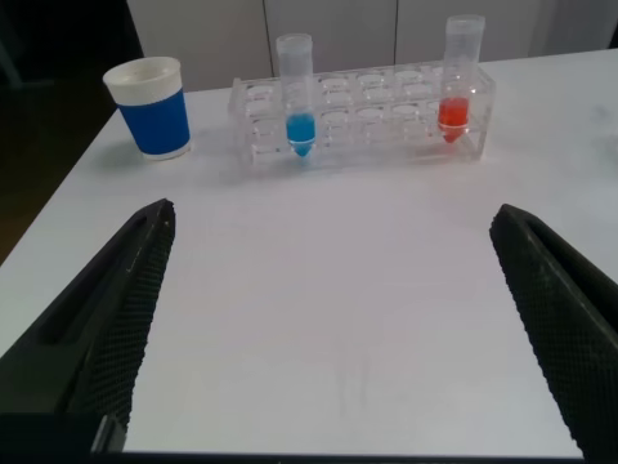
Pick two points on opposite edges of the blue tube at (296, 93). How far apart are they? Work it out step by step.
True size ~ 10.8 cm
Endpoints: (294, 33), (300, 156)
Size in pixels = sqrt((300 - 294)**2 + (156 - 33)**2) = 123 px
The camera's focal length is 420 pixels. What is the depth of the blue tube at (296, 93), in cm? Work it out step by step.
Distance from the camera = focal length * true size / size in pixels = 420 * 10.8 / 123 = 36.9 cm
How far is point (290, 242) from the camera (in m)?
0.339
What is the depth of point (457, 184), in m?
0.377
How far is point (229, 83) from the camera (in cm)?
130.9
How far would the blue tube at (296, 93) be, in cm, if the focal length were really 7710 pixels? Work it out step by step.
Distance from the camera = focal length * true size / size in pixels = 7710 * 10.8 / 123 = 677.0 cm
